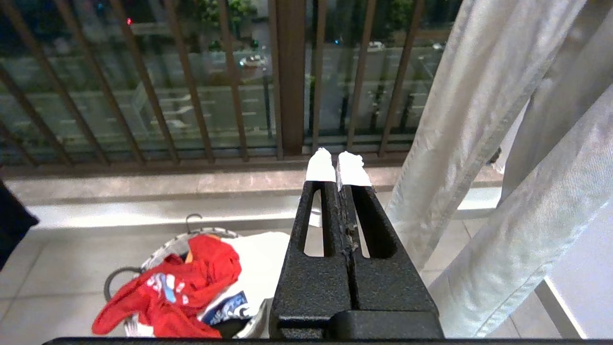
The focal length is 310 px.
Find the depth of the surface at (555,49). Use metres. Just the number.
0.34
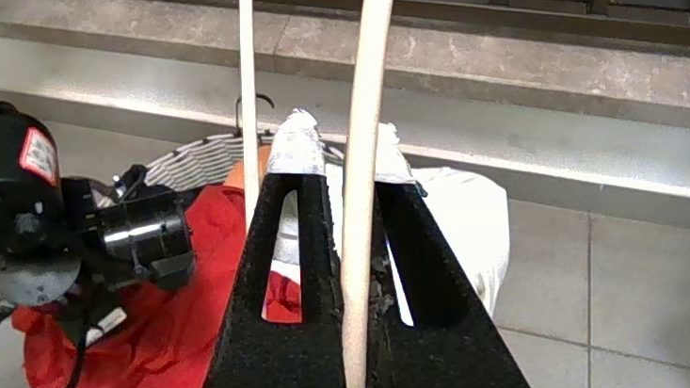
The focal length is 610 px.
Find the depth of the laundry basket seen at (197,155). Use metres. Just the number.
0.73
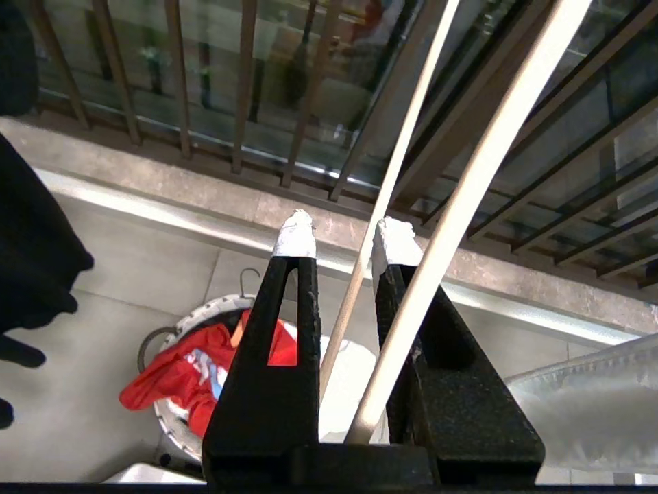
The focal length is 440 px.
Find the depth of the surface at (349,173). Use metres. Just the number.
1.04
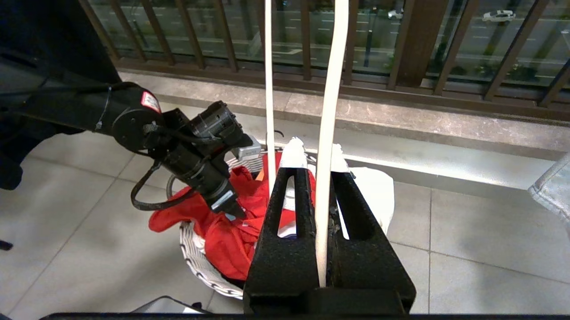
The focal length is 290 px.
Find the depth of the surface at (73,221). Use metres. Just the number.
1.06
